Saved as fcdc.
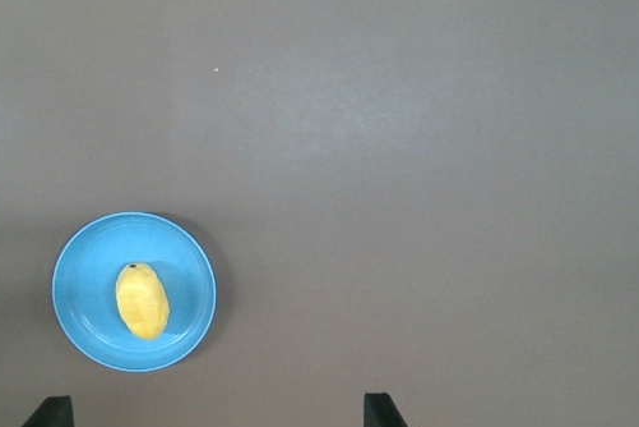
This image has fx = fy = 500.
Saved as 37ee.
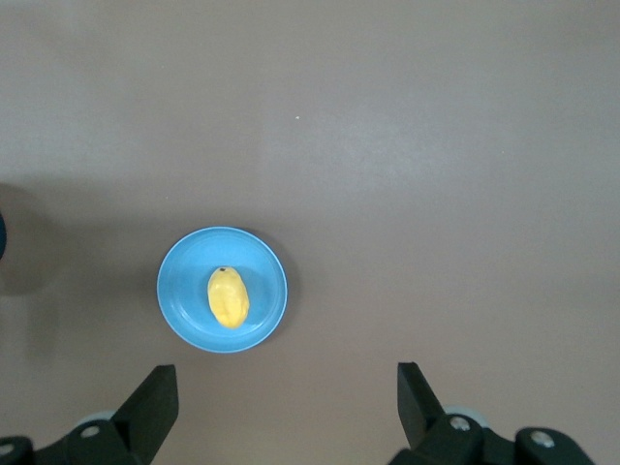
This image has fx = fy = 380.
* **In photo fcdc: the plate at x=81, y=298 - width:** 197 mm
